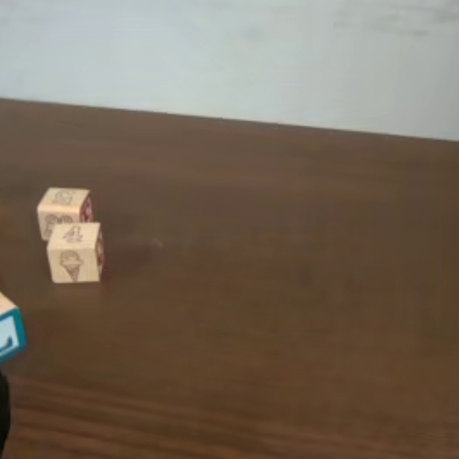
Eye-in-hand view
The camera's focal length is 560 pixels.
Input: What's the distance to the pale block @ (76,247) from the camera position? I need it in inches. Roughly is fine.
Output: About 14 inches.
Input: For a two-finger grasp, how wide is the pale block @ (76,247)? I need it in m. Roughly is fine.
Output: About 0.03 metres.
